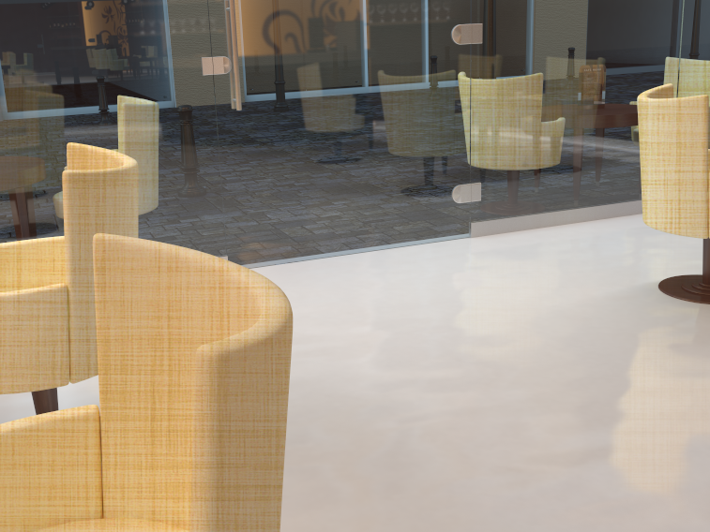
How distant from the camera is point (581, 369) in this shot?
3.41m

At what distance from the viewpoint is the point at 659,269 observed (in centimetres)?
471

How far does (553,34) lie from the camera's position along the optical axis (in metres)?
5.38

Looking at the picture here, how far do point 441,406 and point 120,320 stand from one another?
1779mm

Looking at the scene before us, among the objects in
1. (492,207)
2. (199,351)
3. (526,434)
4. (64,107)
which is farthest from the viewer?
(492,207)

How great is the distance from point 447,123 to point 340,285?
4.47 feet

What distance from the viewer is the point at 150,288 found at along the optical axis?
155 centimetres

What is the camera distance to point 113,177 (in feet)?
8.10

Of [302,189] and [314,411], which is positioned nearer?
[314,411]

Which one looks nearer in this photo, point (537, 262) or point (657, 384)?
point (657, 384)

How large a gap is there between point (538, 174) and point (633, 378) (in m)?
2.52

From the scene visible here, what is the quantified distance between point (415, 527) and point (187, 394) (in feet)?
3.56

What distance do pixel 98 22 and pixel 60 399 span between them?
2.10 metres

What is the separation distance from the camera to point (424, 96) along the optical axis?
514 centimetres

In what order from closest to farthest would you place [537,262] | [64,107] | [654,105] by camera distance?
[654,105], [64,107], [537,262]

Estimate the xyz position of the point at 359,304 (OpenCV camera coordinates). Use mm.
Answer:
(23, 199, 4268)

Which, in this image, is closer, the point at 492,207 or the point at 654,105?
the point at 654,105

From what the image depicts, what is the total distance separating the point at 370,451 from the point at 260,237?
93.2 inches

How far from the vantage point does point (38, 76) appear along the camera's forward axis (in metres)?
4.25

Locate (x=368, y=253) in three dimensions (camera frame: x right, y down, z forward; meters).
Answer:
(0.08, -0.08, 5.22)

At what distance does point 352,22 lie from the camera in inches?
190

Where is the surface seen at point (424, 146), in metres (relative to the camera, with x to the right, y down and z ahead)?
(0.43, -0.75, 5.22)

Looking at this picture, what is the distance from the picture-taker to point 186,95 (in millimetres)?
4567
